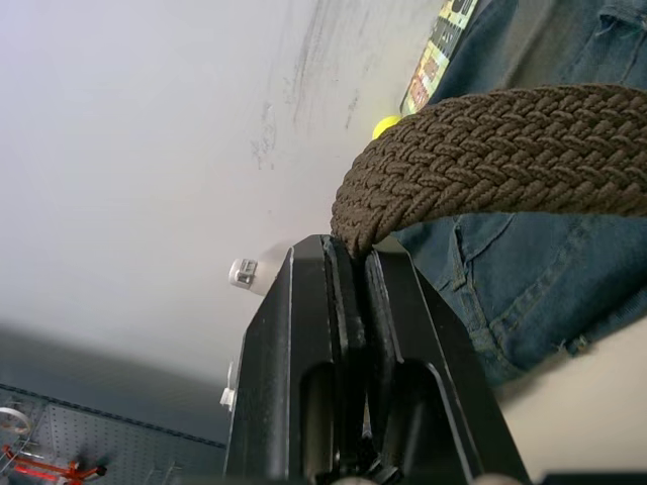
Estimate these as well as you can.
Is the braid at (486, 131) farther from the camera than the spot at (281, 153)? (yes/no)
It may not be in the frame, in which case answer 'missing'.
=> No
